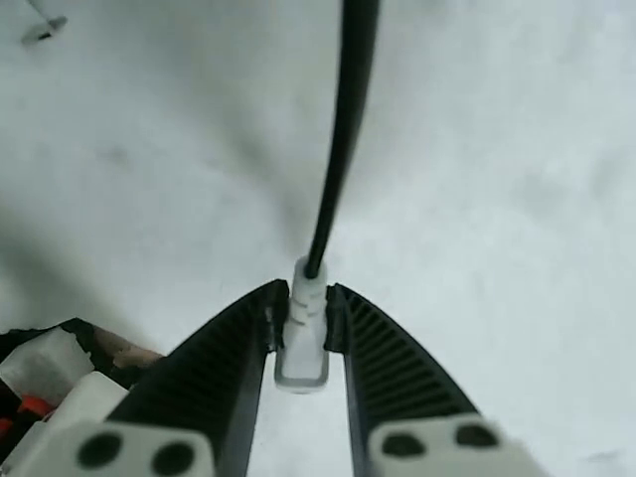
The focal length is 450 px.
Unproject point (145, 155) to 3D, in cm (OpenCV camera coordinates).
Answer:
(-5.7, -2.6, 14.2)

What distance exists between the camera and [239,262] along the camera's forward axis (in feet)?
0.530

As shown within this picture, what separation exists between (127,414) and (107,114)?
9.3 cm

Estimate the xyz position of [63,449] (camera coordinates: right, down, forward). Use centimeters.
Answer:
(-4.2, 3.3, 7.1)

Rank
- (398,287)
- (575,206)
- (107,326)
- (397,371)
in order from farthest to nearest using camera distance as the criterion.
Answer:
(107,326) → (398,287) → (575,206) → (397,371)

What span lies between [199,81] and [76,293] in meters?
0.125

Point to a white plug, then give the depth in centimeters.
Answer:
(300, 349), 12.6 centimeters

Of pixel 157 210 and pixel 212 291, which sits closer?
pixel 157 210

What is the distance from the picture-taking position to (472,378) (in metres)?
0.170

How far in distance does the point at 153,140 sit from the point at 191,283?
0.061 metres

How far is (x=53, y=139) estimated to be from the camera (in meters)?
0.147

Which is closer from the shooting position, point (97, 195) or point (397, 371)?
point (397, 371)

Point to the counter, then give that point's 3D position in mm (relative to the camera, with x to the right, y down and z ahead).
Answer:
(516, 198), at (51, -11, 121)

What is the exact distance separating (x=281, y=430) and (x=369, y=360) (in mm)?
150

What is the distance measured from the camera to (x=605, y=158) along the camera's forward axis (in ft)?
0.359

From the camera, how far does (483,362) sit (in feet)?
0.536

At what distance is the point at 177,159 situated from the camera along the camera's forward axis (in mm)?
140

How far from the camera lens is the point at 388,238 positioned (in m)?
0.140

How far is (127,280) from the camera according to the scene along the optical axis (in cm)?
18.3
